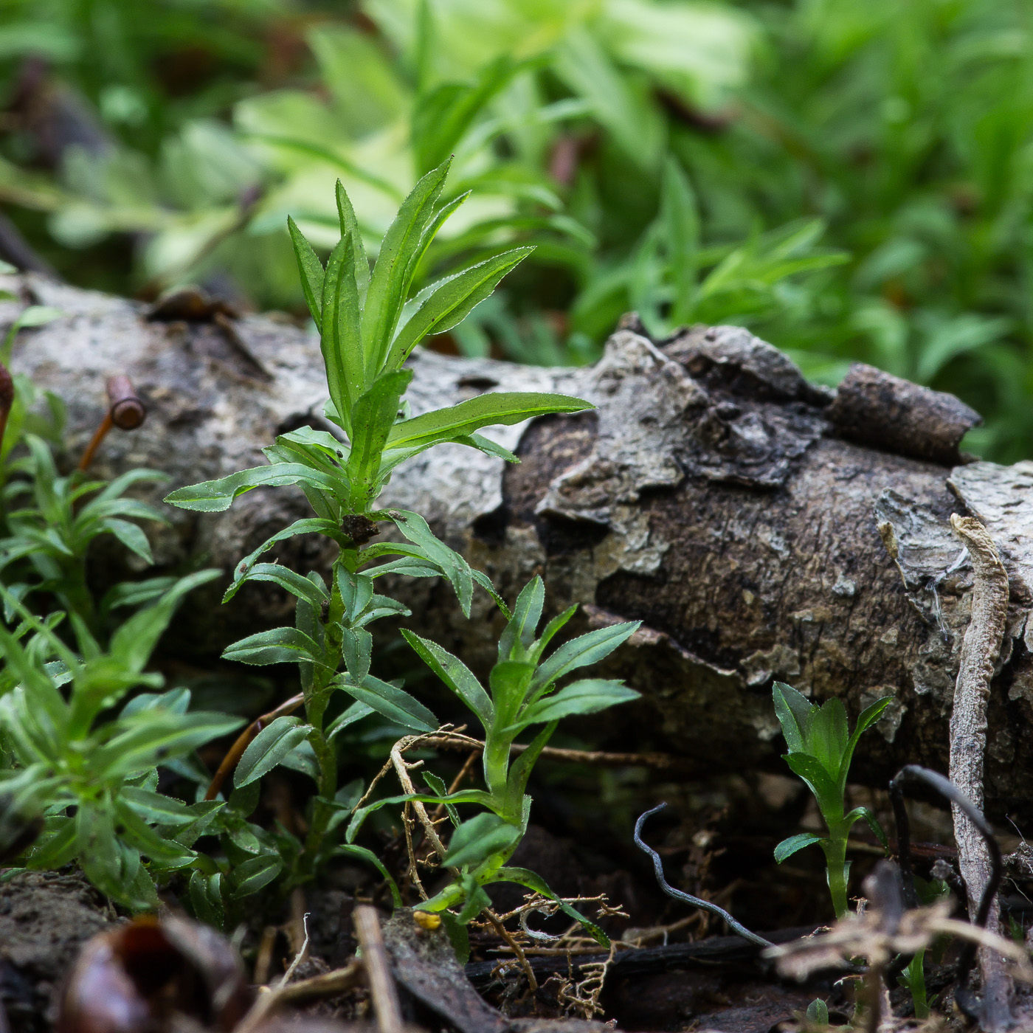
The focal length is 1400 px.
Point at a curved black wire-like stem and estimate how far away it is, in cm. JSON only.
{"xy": [908, 872], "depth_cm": 5.2}
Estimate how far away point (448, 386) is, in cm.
6.9
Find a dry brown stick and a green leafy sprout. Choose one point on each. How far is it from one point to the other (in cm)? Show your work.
Dry brown stick: pixel (412, 789), depth ≈ 5.3 cm
Green leafy sprout: pixel (353, 600), depth ≈ 5.2 cm
Difference across the image ≈ 0.8 cm
Depth difference = 5.3 − 5.2 = 0.1 cm
Straight-line distance = √(difference across the image² + depth difference²) = √(0.8² + 0.1²) = 0.8 cm
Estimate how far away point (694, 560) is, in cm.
6.1
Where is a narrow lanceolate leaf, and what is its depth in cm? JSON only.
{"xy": [398, 266], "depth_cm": 5.3}
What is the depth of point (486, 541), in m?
0.064
